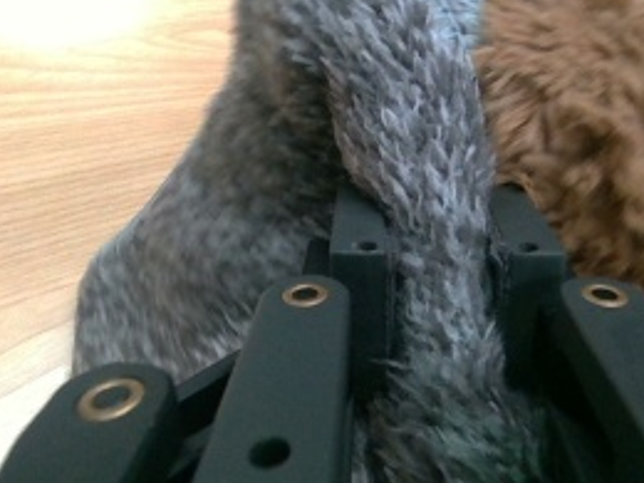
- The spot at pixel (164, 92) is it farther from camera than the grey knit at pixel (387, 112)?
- Yes.
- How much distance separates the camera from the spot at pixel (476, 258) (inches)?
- 3.3 inches.
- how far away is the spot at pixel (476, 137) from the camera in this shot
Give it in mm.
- 89 millimetres.
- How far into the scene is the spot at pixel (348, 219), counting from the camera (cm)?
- 9.0 centimetres.
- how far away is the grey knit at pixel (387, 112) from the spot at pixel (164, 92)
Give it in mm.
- 152 millimetres.
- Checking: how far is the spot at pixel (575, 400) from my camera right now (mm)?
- 68 millimetres.
